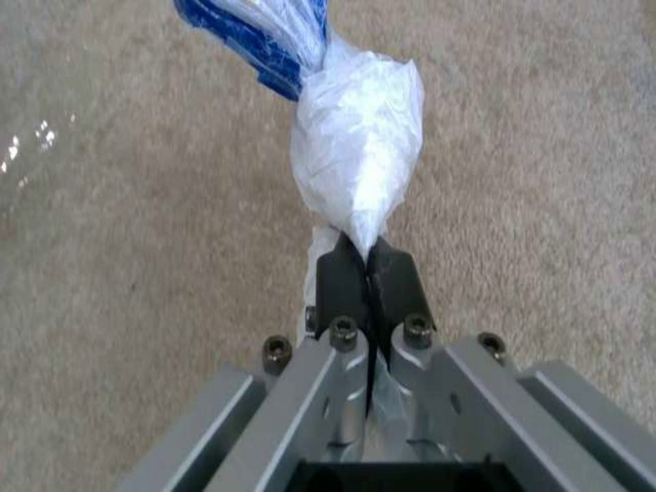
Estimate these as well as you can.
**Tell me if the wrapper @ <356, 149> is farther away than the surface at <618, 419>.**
yes

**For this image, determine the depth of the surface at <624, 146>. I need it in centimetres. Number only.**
29.7

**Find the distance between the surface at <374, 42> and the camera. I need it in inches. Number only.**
11.4

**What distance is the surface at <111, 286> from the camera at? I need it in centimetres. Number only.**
19.9

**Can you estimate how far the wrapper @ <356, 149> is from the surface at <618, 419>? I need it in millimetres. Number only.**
93

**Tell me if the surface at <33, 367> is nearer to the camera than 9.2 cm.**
no

